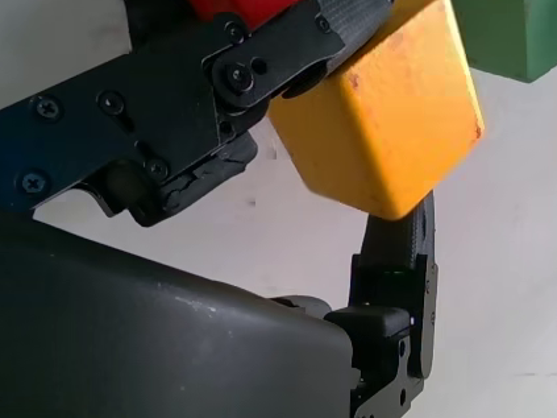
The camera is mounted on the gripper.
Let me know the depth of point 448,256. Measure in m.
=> Looks like 0.323 metres.
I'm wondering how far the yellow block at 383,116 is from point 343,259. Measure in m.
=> About 0.174 metres.
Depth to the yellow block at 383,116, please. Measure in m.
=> The camera is 0.124 metres from the yellow block at 383,116.
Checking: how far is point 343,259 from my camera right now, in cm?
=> 29.0 centimetres from the camera.
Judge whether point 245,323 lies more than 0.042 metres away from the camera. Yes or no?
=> Yes.
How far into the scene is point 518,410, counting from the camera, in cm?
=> Close to 44.4 centimetres.
